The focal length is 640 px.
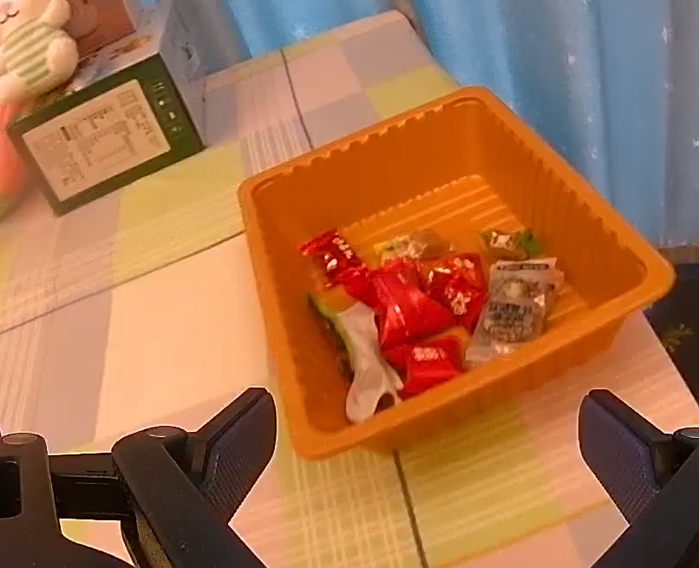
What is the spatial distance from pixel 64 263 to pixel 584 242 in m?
0.519

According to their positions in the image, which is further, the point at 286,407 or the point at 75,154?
the point at 75,154

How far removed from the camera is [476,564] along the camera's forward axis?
30.9 centimetres

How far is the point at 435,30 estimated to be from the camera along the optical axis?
0.935m

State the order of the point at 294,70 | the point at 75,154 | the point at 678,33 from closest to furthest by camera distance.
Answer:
the point at 75,154, the point at 294,70, the point at 678,33

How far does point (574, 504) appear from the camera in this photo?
0.313 metres

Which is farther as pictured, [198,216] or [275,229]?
[198,216]

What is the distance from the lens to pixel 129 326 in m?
0.540

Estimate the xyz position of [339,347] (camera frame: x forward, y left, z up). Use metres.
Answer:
(0.418, 0.007, -0.041)

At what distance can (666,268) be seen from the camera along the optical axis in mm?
315

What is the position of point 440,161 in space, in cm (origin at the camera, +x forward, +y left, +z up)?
(52.5, -7.4, 10.0)

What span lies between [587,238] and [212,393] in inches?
10.94

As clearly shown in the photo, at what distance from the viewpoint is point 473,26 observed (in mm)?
944

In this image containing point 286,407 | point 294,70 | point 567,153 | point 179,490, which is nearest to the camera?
point 179,490

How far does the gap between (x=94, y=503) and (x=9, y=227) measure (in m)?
0.783

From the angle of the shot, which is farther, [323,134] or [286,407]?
[323,134]

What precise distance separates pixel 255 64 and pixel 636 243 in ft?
2.178

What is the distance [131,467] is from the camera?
85 mm

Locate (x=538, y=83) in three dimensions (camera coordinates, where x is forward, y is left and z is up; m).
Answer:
(0.985, -0.300, 0.323)

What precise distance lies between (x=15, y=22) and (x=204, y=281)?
386 millimetres

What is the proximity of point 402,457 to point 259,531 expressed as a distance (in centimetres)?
9.6

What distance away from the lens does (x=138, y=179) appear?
2.356ft

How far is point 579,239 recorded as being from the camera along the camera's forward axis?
15.38 inches
